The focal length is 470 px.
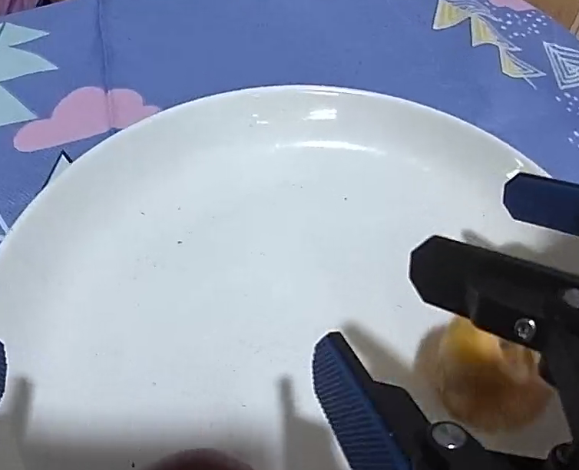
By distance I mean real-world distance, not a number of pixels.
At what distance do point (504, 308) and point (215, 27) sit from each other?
0.301m

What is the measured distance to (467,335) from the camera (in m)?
0.143

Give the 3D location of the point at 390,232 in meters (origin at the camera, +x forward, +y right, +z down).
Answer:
(0.215, 0.047, -0.001)

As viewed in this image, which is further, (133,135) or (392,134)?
(392,134)

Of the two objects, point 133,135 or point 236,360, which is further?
point 133,135

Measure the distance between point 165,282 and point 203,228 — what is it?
3.2 cm

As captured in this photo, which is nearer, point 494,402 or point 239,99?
point 494,402

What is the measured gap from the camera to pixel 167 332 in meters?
0.169

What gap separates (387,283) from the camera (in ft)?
0.646

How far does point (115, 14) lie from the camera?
323mm

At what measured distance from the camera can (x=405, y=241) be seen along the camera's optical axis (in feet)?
0.697

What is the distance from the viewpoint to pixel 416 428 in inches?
3.30

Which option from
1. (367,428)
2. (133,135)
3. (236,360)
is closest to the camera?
(367,428)

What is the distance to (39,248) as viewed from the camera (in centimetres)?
15.7

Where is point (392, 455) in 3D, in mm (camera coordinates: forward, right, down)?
(78, 21, 39)

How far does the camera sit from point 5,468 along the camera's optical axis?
0.353ft

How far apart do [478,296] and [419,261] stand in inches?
0.86

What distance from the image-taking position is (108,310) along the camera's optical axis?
16.7 cm

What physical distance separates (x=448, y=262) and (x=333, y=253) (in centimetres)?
9.0

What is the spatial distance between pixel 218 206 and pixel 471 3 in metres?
0.372

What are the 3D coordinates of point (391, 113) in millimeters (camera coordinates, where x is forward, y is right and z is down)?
(237, 55, -61)

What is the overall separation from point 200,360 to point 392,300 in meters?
0.082

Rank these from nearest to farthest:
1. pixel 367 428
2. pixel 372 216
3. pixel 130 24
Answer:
pixel 367 428 < pixel 372 216 < pixel 130 24
